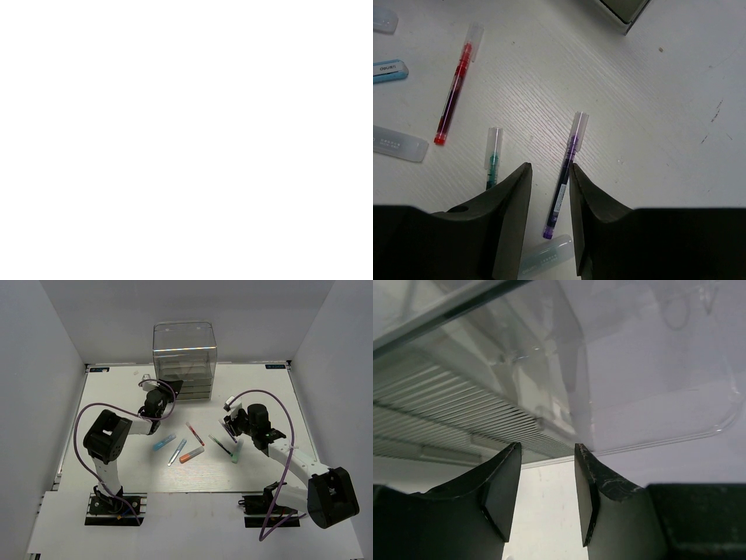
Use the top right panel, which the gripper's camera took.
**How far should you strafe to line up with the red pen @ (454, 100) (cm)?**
10.5 centimetres left

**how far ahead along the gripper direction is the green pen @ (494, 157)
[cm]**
Roughly 5.6 centimetres

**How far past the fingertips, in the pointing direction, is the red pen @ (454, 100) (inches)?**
Roughly 4.1 inches

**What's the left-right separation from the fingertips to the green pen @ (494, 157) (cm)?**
6.2 centimetres left

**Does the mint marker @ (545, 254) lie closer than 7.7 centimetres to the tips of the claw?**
No

